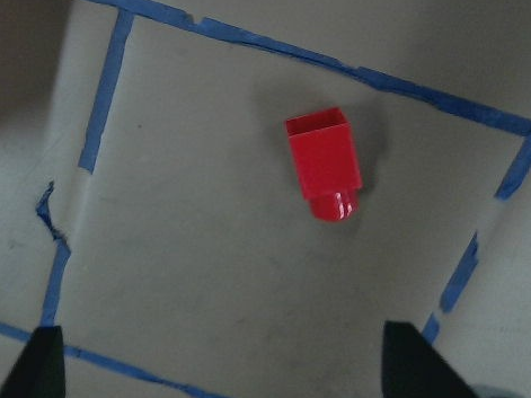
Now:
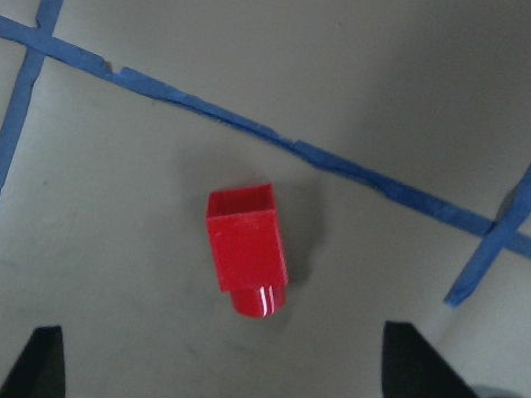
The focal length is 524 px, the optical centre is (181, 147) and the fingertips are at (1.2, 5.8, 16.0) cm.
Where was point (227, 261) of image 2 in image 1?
[308, 171]
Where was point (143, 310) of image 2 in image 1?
[230, 230]
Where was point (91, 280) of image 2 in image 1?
[184, 208]
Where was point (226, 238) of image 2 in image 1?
[307, 151]
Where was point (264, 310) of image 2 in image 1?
[341, 213]
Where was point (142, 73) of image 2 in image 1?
[219, 22]
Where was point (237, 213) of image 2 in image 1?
[315, 130]
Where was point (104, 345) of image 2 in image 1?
[197, 265]
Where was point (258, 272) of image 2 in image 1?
[335, 178]
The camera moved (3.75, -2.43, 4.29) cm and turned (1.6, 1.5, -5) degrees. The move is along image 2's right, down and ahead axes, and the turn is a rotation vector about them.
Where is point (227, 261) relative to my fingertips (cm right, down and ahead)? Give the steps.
In image 1: (308, 171)
Lens distortion: small
Corrected for the turn = (308, 171) rotated by (-1.6, -1.5, 5) degrees = (291, 196)
Disparity in y = 196 − 261 = -65 px
Pixels from centre = 196 − 147 = 49 px
Depth = (focal length × move down − pixels from centre × move ahead) ÷ disparity = (524 × (-2.43) − 49 × 4.29) ÷ (-65) = (-1273.32 − 210.21) ÷ (-65) = -1483.53 ÷ (-65) = 22.8 cm
Right of the camera = (x − centre x) × depth ÷ focal length = (227 − 181) × 22.8 ÷ 524 = 2.0 cm
Down from the camera = (y − centre y) × depth ÷ focal length = (261 − 147) × 22.8 ÷ 524 = 5.0 cm
From the fingertips = (right, down, depth) − fingertips = (2.0, 5.0, 22.8) − (1.2, 5.8, 16.0) = (0.8, -0.8, 6.8) cm
Between the fingers? no
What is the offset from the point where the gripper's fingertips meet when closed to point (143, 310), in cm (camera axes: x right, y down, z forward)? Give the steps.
In image 1: (230, 230)
Lens distortion: small
Corrected for the turn = (230, 230) rotated by (-1.6, -1.5, 5) degrees = (208, 248)
Disparity in x = 208 − 143 = 65 px
Pixels from centre = 208 − 181 = 27 px
Depth = (focal length × move right − pixels from centre × move ahead) ÷ disparity = (524 × 3.75 − 27 × 4.29) ÷ 65 = (1965 − 115.83) ÷ 65 = 1849.17 ÷ 65 = 28.4 cm
Right of the camera = (x − centre x) × depth ÷ focal length = (143 − 181) × 28.4 ÷ 524 = -2.1 cm
Down from the camera = (y − centre y) × depth ÷ focal length = (310 − 147) × 28.4 ÷ 524 = 8.8 cm
From the fingertips = (right, down, depth) − fingertips = (-2.1, 8.8, 28.4) − (1.2, 5.8, 16.0) = (-3.3, 3.0, 12.4) cm
Between the fingers? no
